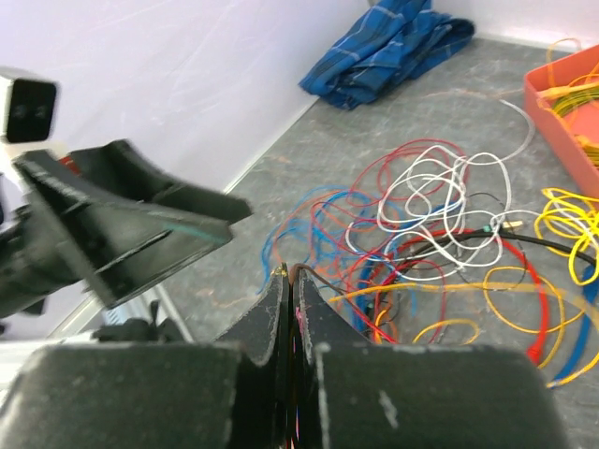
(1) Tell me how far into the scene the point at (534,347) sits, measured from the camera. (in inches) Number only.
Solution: 14.8
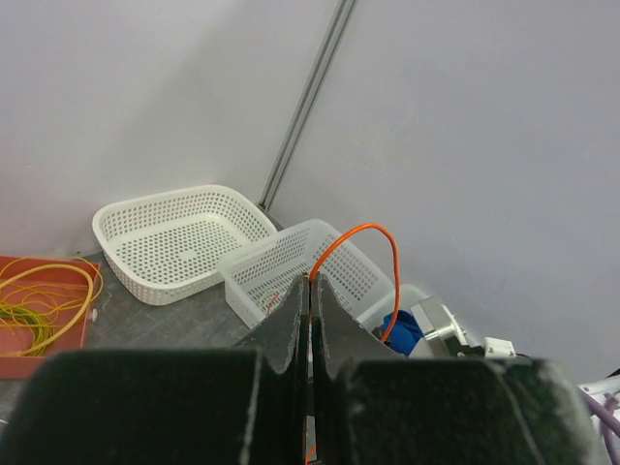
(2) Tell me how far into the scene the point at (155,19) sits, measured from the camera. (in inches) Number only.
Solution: 22.7
